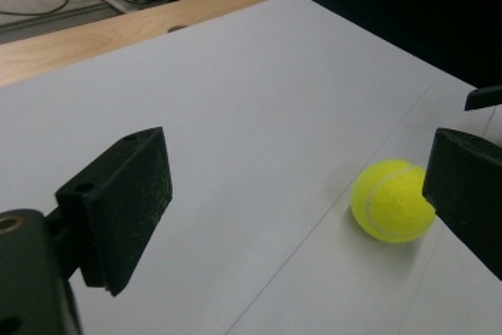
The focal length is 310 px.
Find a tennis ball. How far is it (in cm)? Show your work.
Pixel: (394, 214)
Endpoints: (380, 163), (401, 241)
Apparent size = √((401 - 380)² + (241 - 163)²) = 81 px
Physical size ≈ 6.1 cm
Distance = focal length × physical size / apparent size = 310 × 6.1 / 81 = 23.3 cm
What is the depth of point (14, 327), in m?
0.04
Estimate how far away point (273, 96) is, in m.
0.35
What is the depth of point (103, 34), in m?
0.40
